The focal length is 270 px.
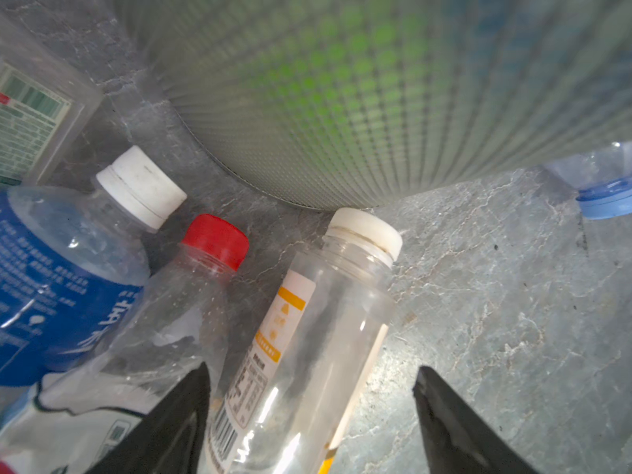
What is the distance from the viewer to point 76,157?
0.466 feet

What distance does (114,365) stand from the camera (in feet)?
0.325

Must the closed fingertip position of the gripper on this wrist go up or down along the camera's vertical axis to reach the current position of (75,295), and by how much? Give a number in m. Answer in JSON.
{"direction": "up", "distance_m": 0.030}

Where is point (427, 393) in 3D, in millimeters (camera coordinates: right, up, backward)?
(35, -46, -87)

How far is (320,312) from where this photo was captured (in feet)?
0.385

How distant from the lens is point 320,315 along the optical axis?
4.61 inches

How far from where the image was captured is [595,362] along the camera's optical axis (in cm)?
22.3

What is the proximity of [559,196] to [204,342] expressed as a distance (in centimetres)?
27.9

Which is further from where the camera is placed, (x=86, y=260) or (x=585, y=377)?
(x=585, y=377)

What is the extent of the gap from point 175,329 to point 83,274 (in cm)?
4.2

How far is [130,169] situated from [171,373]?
3.27 inches

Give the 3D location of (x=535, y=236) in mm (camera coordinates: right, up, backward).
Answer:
(171, 1, -215)

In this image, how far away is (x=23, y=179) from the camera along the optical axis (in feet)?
0.364

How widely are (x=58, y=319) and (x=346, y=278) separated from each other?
10.9cm

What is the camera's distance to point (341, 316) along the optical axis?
11.8 centimetres

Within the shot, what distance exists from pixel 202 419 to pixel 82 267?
66 millimetres

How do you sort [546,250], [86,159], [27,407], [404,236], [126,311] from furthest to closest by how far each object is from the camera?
1. [546,250]
2. [404,236]
3. [86,159]
4. [126,311]
5. [27,407]

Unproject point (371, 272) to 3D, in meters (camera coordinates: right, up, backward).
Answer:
(0.027, -0.016, -0.131)

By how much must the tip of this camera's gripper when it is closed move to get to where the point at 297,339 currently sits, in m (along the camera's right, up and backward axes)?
(-0.004, 0.008, -0.021)

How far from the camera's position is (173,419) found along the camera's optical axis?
70mm

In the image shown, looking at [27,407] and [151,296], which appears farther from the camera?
[151,296]

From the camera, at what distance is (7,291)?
0.271 feet

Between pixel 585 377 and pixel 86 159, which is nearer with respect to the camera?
pixel 86 159

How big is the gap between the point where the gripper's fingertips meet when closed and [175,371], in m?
0.061

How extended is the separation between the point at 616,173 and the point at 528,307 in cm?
10.0

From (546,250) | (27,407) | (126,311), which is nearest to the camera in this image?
(27,407)

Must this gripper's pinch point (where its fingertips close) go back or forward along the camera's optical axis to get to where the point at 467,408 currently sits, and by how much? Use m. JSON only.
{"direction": "back", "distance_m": 0.020}
